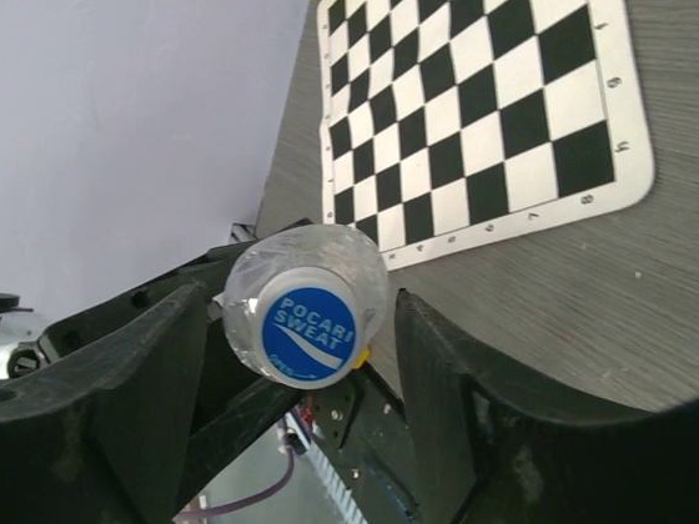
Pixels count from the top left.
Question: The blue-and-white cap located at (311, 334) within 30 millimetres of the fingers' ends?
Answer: yes

